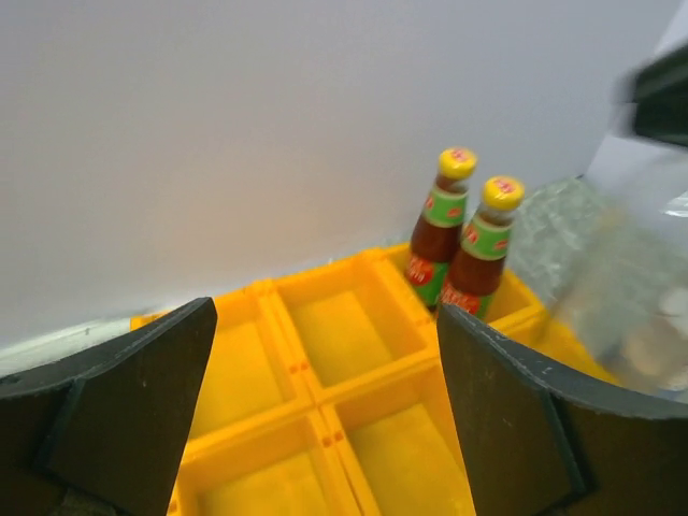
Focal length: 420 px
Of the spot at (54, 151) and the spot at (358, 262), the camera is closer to the spot at (54, 151).
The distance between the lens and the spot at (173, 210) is 416 mm.
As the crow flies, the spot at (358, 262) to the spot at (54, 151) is 295 mm.
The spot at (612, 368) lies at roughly 377 mm from the camera.
